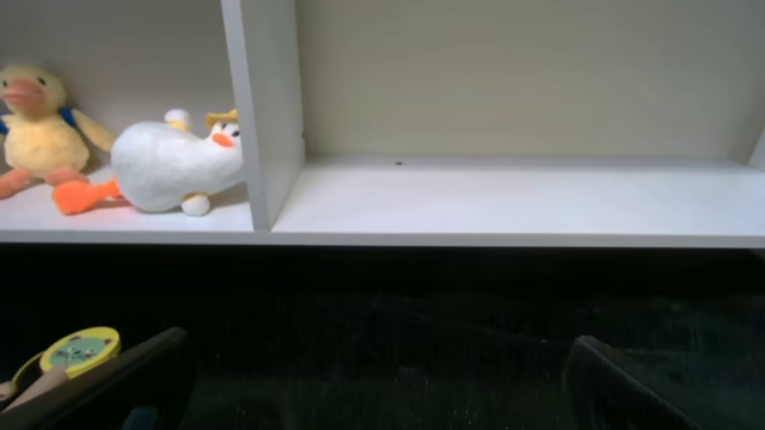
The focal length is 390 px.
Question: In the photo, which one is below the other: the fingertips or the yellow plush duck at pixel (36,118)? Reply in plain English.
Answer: The fingertips appear below the yellow plush duck at pixel (36,118) in the photo.

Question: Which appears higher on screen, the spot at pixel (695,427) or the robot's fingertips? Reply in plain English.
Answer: The robot's fingertips are higher in the image.

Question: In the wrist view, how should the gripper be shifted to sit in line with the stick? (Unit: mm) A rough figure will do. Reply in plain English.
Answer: In the plane perpendicular to the gripper's axis, the tool must move to align with the stick by 235mm left and 156mm down.

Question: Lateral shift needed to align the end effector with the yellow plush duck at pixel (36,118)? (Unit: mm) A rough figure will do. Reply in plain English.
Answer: The side-to-side move that centers the gripper on the yellow plush duck at pixel (36,118) is 335mm left.

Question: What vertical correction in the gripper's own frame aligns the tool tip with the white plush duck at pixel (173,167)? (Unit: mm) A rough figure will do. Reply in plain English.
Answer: The TCP, moving up or down in the gripper's own frame to center on the white plush duck at pixel (173,167), needs to go 42mm down.

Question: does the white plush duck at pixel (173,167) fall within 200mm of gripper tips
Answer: nope

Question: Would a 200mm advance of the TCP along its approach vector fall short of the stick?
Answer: nope

